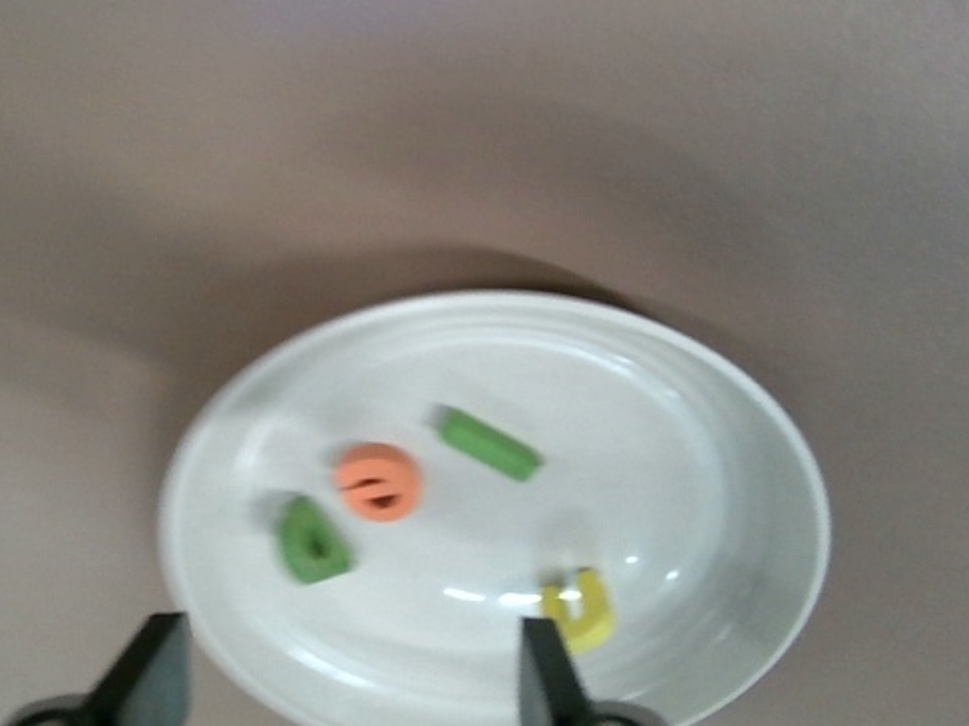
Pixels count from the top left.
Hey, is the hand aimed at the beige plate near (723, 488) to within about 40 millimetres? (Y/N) N
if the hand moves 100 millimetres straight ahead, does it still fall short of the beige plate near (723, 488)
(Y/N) N
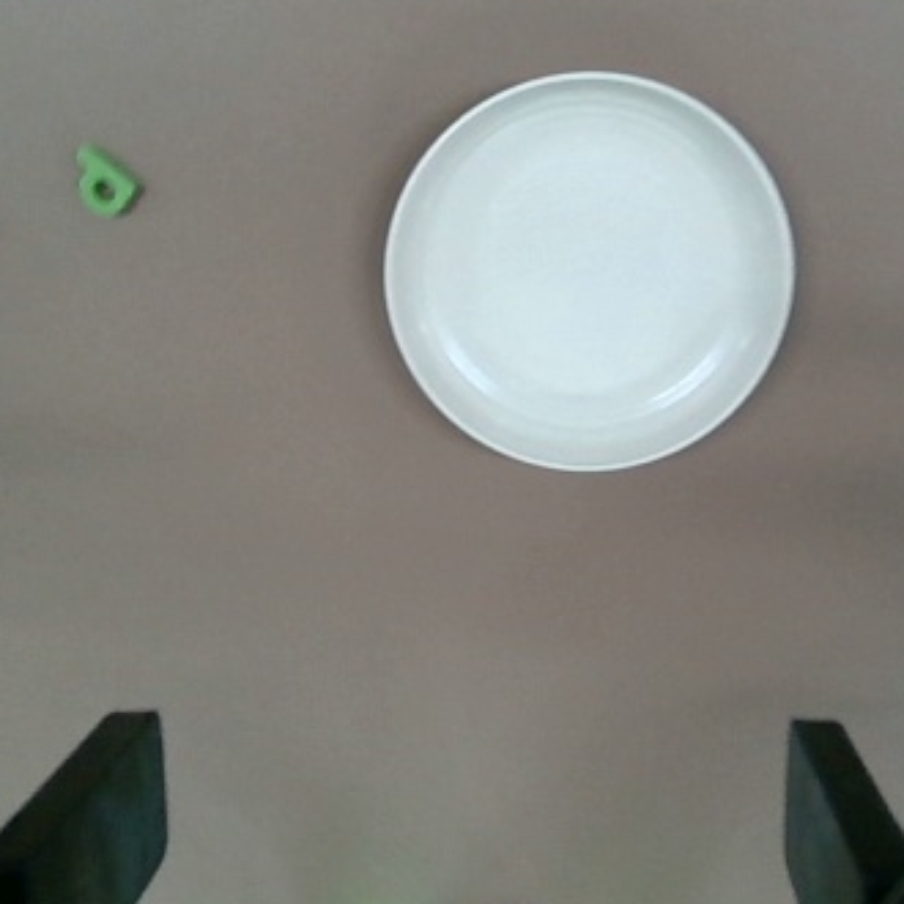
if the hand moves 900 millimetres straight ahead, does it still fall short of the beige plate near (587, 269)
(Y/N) N
